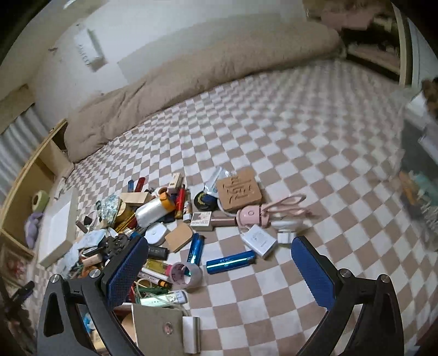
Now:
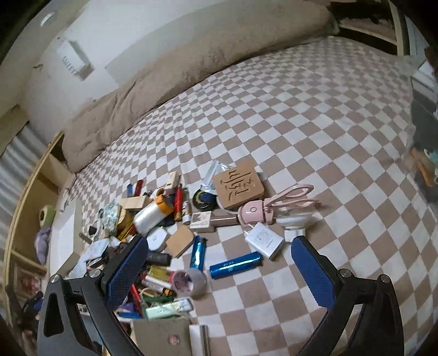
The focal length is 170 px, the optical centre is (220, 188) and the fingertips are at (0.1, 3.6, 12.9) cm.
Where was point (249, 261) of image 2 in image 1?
[244, 259]
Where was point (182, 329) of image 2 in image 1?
[176, 320]
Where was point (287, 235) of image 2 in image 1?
[280, 237]
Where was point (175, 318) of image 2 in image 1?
[169, 310]
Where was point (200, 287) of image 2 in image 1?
[196, 281]
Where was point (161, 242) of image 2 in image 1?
[160, 237]
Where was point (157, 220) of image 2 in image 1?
[158, 216]
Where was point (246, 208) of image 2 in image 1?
[244, 211]
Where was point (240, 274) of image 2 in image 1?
[234, 270]
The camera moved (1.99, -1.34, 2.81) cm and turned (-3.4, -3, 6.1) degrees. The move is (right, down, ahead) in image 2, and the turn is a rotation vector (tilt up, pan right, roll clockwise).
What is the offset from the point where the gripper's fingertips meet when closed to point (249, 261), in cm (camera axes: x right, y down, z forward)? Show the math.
In image 1: (244, 259)
Lens distortion: too large to triangulate
Depth by eye: about 22.2 cm
Right of the camera: about 4.0 cm
Down from the camera: about 10.4 cm
Offset = (right, down, depth) - fingertips = (4.0, 10.4, 22.2) - (0.1, 3.6, 12.9) = (3.9, 6.8, 9.3) cm
Would the fingertips close on that exact spot? no
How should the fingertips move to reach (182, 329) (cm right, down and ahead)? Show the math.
In image 1: (176, 320)
Lens distortion: too large to triangulate
Depth by eye: about 18.1 cm
Right of the camera: about -5.6 cm
Down from the camera: about 20.7 cm
Offset = (right, down, depth) - fingertips = (-5.6, 20.7, 18.1) - (0.1, 3.6, 12.9) = (-5.7, 17.1, 5.2) cm
Would the fingertips close on that exact spot? no
